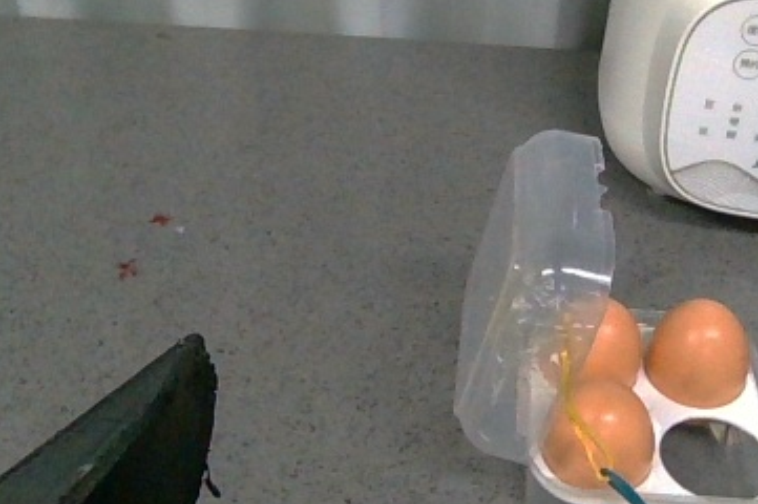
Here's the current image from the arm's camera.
If you stood in front of the camera, facing it, which way, right or left, would you turn your head to look straight at the box at 538,284?
A) right
B) left
Answer: B
Imagine arms parked at each side of the frame. Which arm, left or right, would need to stretch less to reach the box at 538,284?
A) right
B) left
Answer: A
